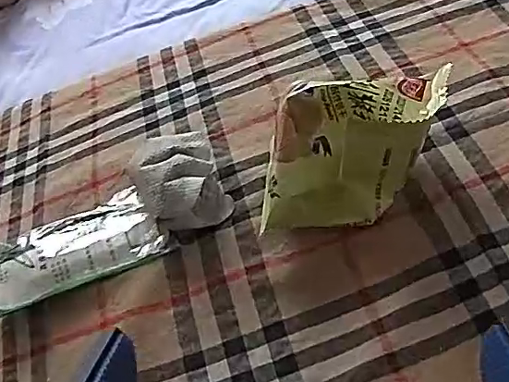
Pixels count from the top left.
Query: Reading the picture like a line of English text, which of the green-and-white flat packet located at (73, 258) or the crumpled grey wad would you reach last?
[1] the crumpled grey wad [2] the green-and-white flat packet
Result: 1
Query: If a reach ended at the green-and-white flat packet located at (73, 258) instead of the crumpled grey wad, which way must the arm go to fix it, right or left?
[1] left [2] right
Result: 2
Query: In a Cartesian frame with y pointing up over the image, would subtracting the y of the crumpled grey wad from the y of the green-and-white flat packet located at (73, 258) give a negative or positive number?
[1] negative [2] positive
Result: 1
